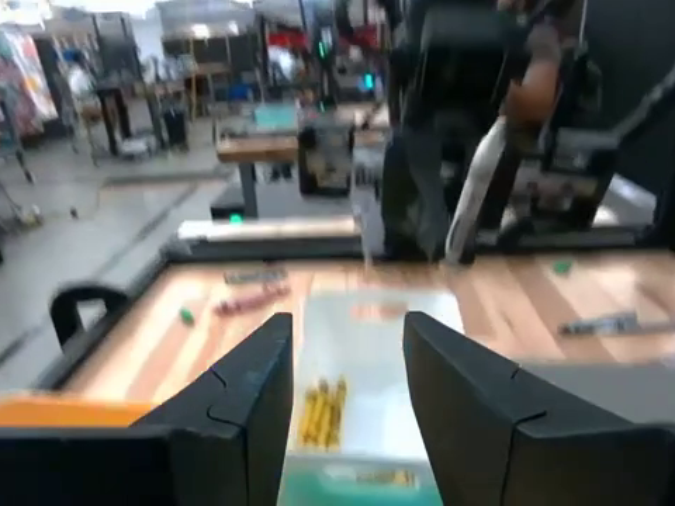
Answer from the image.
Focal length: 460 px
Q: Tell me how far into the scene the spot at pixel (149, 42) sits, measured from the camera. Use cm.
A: Approximately 507.8 cm.
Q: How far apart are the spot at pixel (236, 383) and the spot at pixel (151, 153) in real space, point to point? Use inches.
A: Best guess: 247.4 in.
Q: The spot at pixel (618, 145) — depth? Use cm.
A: About 26.4 cm from the camera.
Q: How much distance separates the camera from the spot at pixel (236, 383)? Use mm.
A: About 68 mm from the camera.
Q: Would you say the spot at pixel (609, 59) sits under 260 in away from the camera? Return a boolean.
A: True
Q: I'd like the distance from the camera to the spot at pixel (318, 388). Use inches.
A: 16.4 in, roughly.
